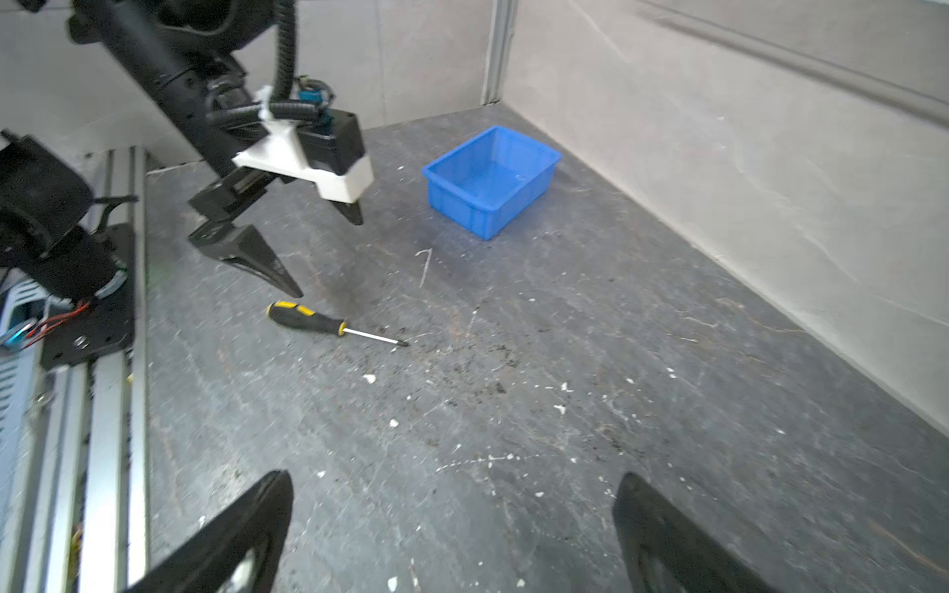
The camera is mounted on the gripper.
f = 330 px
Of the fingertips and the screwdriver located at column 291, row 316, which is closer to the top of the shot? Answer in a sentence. The screwdriver located at column 291, row 316 is closer to the top edge than the fingertips.
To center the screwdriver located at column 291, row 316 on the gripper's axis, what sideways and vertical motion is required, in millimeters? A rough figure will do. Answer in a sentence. The sideways and vertical offset from the gripper's axis to the screwdriver located at column 291, row 316 is 176 millimetres to the left and 95 millimetres down.
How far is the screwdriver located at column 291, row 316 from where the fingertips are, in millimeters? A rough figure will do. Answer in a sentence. The screwdriver located at column 291, row 316 is located 322 millimetres from the end effector's fingertips.
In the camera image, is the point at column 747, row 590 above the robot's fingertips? No.
